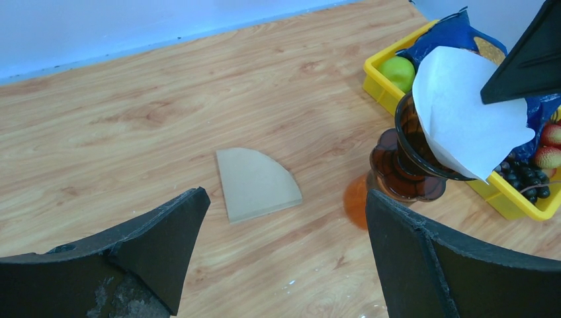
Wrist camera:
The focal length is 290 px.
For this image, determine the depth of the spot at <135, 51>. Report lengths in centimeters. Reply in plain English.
From the viewpoint of this photo, the spot at <135, 51> is 55.7 cm away.
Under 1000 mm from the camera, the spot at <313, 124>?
yes
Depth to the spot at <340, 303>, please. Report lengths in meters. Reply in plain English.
The estimated depth of the spot at <340, 303> from the camera is 0.380 m.
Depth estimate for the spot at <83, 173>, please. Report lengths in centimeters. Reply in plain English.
The range from the camera to the spot at <83, 173> is 42.3 cm.
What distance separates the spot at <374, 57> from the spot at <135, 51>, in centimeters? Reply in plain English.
The straight-line distance between the spot at <374, 57> and the spot at <135, 51> is 46.0 cm.
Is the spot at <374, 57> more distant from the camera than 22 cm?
yes
